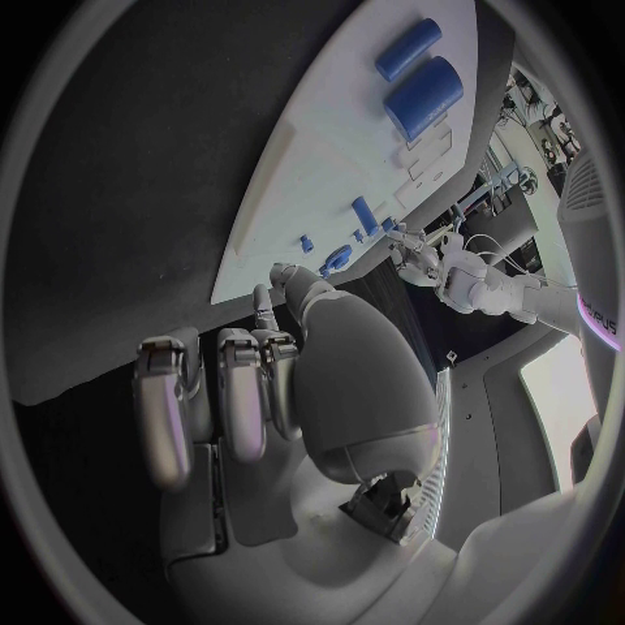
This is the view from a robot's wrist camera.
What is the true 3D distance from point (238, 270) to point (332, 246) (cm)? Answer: A string stretched from point (238, 270) to point (332, 246) would measure 17.2 centimetres.
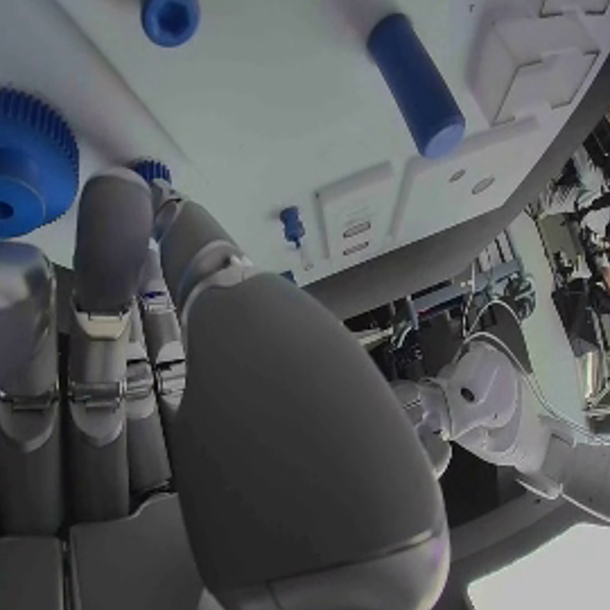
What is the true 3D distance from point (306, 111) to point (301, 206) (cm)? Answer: A string stretched from point (306, 111) to point (301, 206) would measure 8.6 centimetres.
